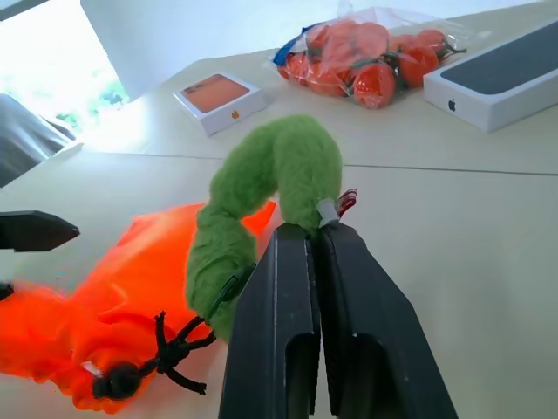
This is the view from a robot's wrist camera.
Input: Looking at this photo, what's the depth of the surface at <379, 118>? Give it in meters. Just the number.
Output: 0.348
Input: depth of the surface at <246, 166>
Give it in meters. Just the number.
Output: 0.115
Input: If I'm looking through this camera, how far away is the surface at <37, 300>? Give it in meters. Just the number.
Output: 0.176
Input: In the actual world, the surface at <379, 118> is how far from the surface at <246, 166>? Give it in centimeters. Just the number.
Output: 27.1
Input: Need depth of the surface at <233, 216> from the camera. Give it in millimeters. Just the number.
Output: 117
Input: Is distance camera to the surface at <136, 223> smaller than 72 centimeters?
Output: Yes.
